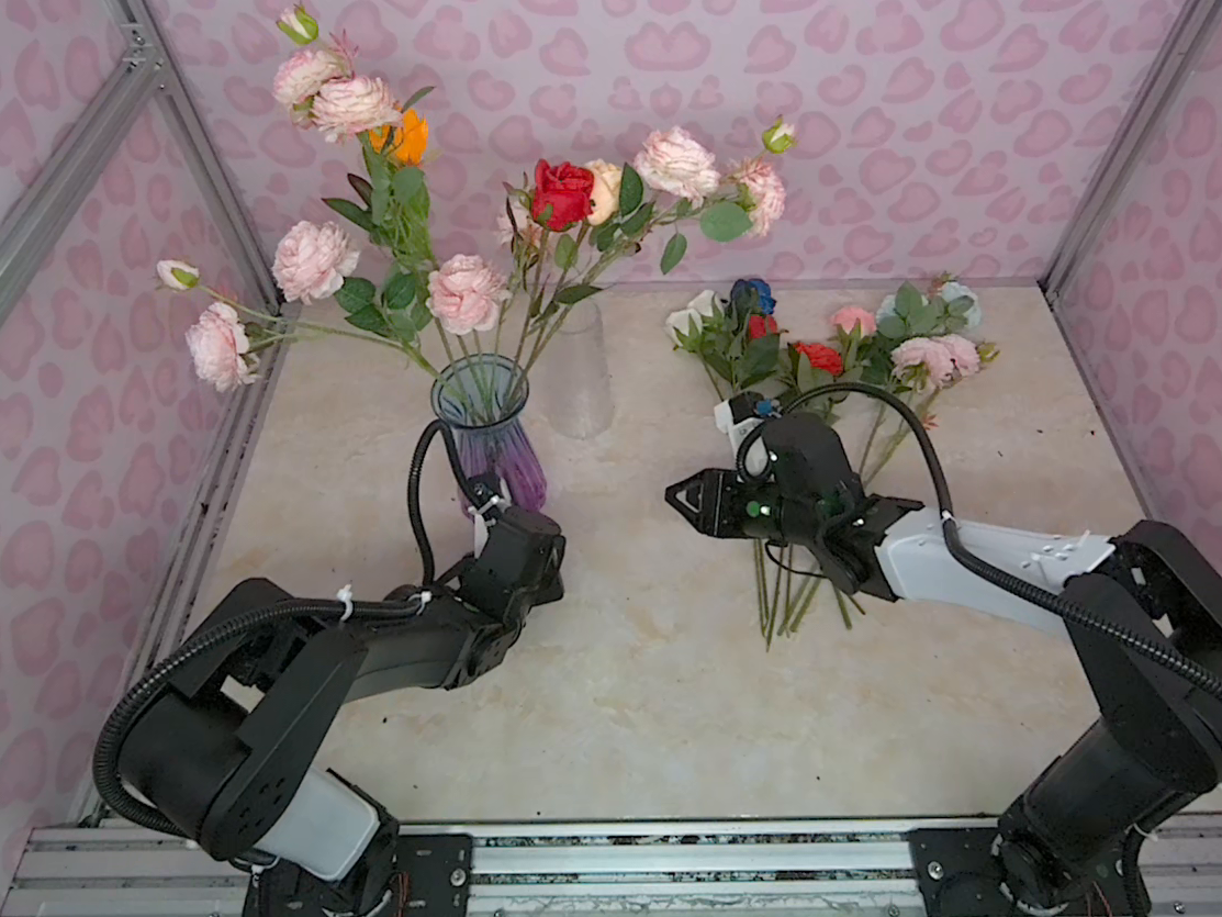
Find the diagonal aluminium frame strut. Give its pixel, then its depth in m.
(129, 92), 0.885 m
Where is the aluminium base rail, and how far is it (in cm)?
(1196, 873), 75.6 cm
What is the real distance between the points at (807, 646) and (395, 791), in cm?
44.8
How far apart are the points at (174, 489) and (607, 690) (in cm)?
60.0
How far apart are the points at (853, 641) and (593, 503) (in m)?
0.33
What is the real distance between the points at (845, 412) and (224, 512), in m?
0.80
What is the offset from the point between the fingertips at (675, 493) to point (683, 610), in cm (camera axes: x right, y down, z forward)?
1.0, 13.4, 2.1
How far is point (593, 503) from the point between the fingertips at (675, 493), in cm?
14.5
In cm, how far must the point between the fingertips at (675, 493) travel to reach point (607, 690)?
21.6
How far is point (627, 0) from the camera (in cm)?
95.1
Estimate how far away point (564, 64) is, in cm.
100.6
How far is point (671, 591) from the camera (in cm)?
93.0
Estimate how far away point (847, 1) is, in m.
0.95
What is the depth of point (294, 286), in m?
0.71
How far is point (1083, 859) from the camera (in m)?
0.62
